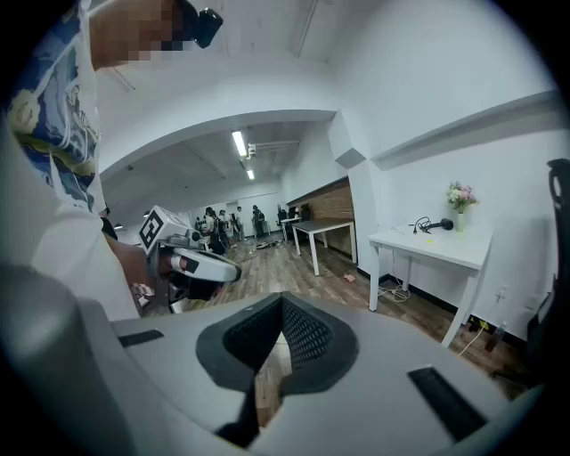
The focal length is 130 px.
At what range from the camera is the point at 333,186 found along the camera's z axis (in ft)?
8.481

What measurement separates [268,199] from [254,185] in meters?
0.863

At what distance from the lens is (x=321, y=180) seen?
2673 mm

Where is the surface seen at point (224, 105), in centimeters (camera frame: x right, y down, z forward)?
(-65.8, -130.7, 110.3)

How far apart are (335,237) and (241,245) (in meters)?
3.659

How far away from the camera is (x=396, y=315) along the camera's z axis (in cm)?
91.3

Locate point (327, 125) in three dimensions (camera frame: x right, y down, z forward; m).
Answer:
(0.585, -1.405, 1.586)

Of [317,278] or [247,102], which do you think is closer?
[247,102]

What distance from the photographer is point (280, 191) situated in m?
5.901

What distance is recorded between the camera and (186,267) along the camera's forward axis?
0.559 feet

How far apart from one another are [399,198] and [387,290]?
3.521 ft

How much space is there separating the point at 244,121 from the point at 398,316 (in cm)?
258.7

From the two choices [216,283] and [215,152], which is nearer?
[216,283]

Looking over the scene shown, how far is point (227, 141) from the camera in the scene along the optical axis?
322.2 centimetres

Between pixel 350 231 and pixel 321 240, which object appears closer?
pixel 350 231

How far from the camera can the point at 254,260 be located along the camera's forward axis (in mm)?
3459

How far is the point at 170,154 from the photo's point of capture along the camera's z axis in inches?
115.97
